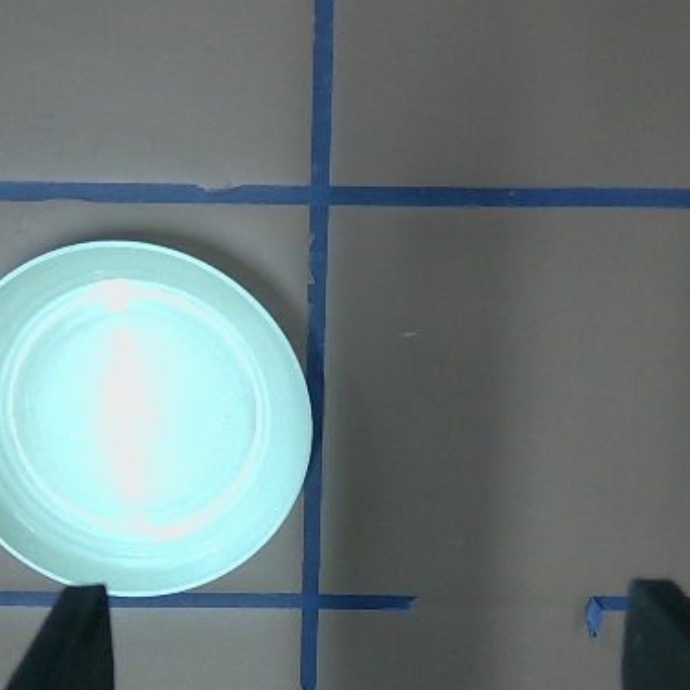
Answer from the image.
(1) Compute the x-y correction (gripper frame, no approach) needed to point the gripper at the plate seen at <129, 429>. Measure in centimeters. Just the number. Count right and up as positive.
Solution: [-11.5, -4.4]
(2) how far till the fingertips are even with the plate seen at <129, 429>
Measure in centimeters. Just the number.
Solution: 31.0
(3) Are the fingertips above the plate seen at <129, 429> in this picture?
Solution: no
